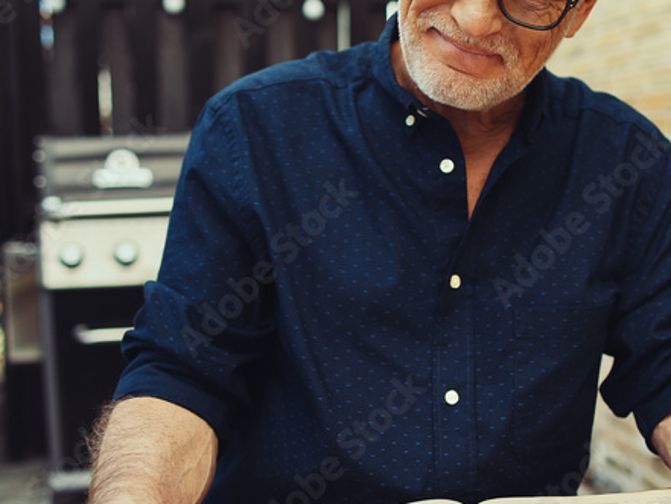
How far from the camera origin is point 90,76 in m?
4.00

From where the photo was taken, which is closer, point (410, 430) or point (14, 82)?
point (410, 430)

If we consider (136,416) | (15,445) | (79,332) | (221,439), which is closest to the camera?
(136,416)

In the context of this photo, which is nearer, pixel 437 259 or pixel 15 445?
pixel 437 259

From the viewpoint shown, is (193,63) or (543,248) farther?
(193,63)

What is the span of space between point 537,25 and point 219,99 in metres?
0.52

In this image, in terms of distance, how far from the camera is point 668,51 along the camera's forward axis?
3097mm

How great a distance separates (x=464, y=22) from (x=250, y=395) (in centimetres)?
65

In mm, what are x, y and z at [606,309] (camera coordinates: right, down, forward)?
(429, 92, 1296)

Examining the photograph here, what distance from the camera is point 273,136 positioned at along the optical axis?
4.42ft

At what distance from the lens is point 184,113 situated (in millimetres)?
4087

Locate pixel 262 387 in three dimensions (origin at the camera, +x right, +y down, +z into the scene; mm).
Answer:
(-112, 212, 1329)

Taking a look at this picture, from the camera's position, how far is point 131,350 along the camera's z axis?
116cm

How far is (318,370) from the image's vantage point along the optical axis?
4.15ft

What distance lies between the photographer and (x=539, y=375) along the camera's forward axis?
1.25 m

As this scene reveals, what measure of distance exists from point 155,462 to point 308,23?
11.3 ft

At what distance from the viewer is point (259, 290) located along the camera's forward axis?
129cm

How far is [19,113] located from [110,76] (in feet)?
1.45

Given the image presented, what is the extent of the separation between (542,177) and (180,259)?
59 cm

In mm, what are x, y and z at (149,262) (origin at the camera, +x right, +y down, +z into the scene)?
(-705, 42, 3306)

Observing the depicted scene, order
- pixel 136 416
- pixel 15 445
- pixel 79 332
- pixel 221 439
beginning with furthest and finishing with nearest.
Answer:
pixel 15 445 > pixel 79 332 > pixel 221 439 > pixel 136 416

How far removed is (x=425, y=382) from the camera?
48.7 inches

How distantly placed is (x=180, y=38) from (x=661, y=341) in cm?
327
